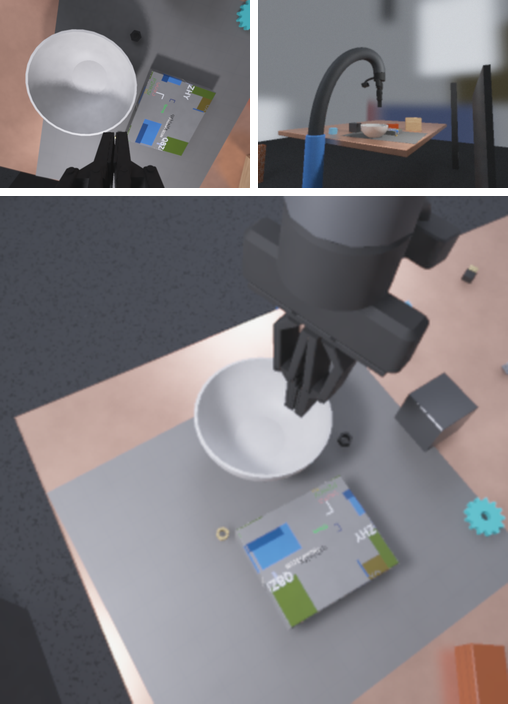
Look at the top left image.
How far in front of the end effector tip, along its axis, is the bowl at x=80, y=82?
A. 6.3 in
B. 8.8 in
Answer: A
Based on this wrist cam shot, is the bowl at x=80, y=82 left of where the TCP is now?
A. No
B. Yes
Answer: B
